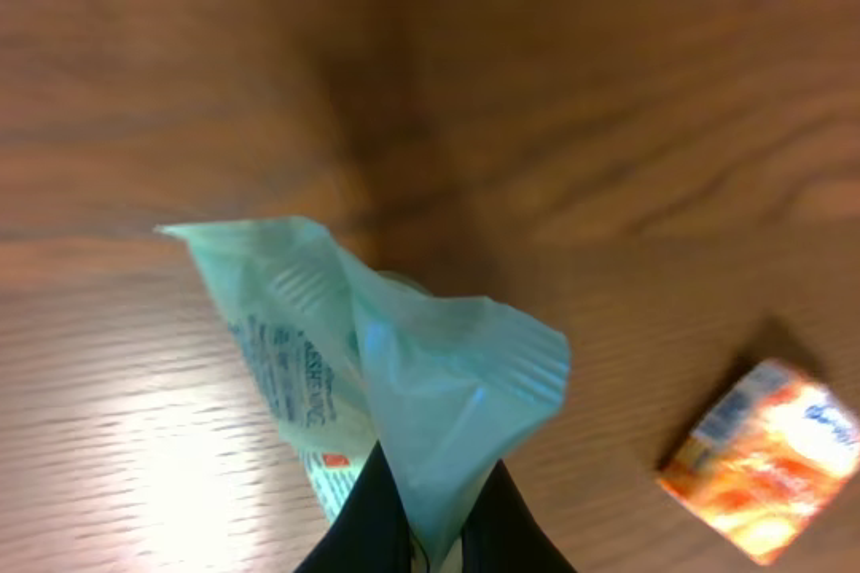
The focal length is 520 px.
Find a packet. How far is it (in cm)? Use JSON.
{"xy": [776, 448], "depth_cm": 21.1}
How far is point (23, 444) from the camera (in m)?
0.176
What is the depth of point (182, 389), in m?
0.183
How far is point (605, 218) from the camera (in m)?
0.204
